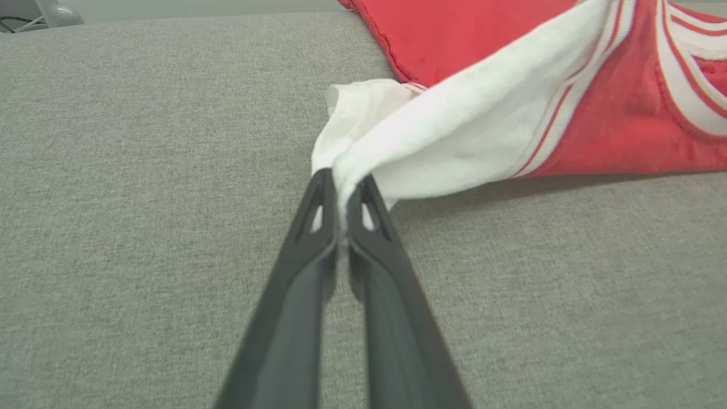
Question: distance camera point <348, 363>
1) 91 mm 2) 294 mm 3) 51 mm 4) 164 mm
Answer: 4

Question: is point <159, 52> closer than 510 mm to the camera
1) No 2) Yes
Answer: 2

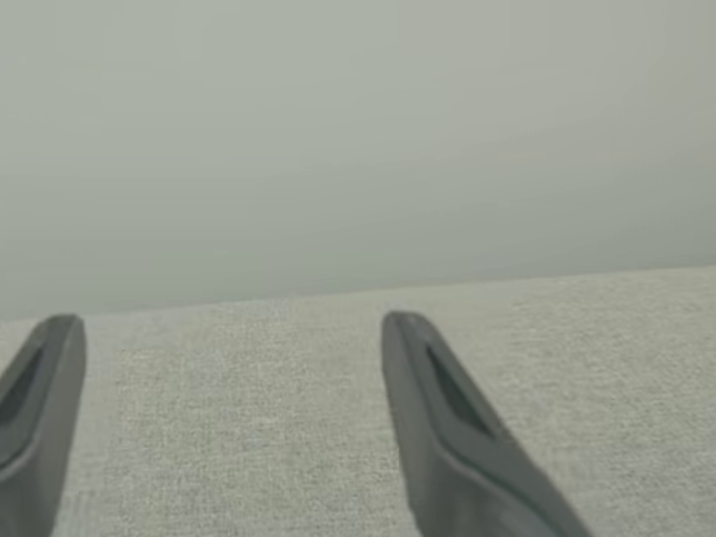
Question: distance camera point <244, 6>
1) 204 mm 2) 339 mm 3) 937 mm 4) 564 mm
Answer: 4

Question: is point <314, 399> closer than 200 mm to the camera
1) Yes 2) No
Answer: 2

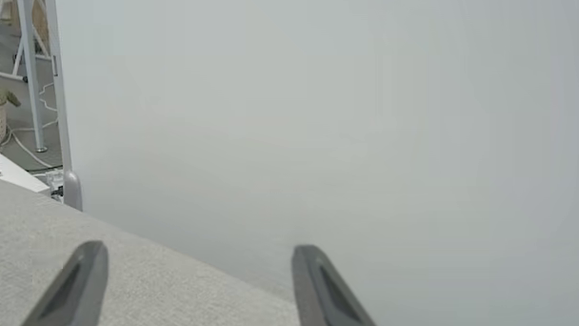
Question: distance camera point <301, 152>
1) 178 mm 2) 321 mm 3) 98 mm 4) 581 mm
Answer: 4

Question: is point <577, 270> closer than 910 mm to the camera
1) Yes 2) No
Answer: 1

